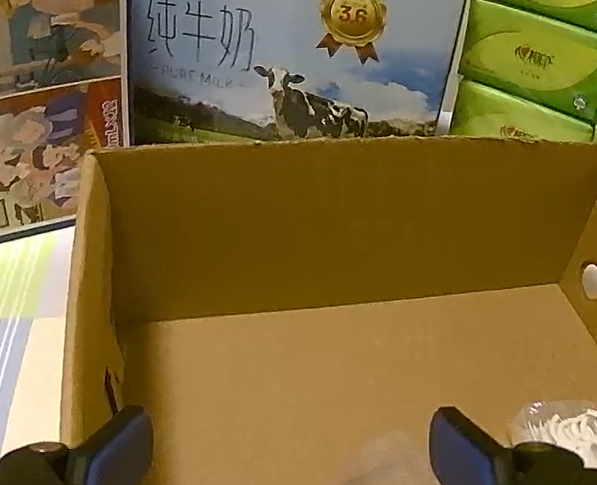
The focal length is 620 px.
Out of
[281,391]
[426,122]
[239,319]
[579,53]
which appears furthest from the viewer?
[579,53]

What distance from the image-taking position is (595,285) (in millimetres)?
406

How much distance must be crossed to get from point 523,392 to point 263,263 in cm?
18.5

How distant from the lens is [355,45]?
0.41 metres

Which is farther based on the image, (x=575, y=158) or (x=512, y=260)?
(x=512, y=260)

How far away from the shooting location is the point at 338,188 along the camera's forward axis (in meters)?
0.35

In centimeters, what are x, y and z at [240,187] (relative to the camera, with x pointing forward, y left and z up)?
(33.1, 3.1, 3.0)

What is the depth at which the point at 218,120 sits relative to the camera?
0.48 meters

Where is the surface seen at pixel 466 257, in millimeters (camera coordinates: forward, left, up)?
(407, -114, -9)

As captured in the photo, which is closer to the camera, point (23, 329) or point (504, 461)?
point (504, 461)

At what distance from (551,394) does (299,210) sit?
202 mm

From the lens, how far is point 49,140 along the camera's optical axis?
39.9 centimetres

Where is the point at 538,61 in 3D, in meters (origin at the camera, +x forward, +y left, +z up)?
(0.491, -0.208, 0.158)

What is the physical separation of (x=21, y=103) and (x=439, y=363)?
32.2 centimetres

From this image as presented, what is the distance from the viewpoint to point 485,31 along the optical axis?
50.1cm

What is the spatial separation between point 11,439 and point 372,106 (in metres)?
0.33

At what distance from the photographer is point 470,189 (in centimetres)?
36.8

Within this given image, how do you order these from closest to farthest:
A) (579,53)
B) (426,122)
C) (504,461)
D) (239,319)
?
(504,461), (239,319), (426,122), (579,53)

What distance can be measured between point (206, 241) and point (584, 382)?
0.871 feet

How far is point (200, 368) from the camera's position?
36.2 centimetres

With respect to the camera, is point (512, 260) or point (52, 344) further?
point (512, 260)

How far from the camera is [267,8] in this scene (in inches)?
16.35

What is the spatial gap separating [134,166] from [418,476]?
0.23 m
